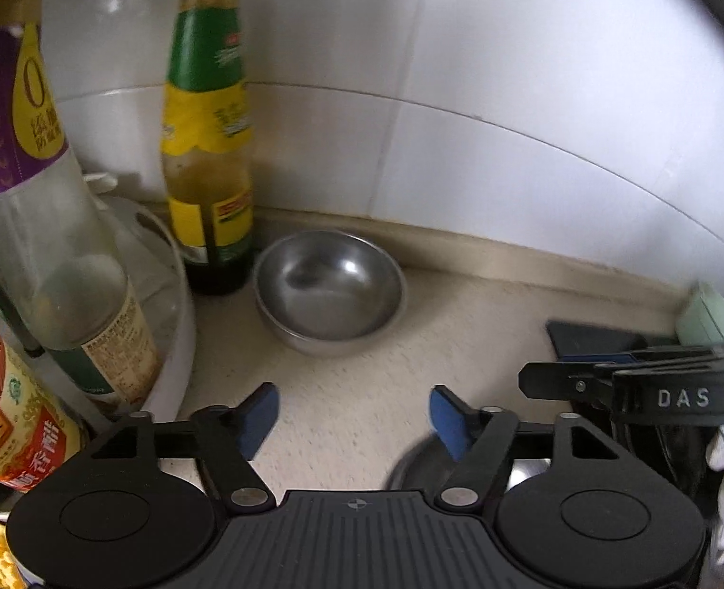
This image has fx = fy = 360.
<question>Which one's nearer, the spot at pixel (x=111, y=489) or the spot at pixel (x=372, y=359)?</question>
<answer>the spot at pixel (x=111, y=489)</answer>
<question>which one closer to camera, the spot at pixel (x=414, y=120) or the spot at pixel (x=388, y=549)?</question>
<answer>the spot at pixel (x=388, y=549)</answer>
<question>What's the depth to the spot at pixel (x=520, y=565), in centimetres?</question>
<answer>around 3.9 cm</answer>
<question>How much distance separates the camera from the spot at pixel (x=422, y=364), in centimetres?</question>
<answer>around 28.9 cm</answer>
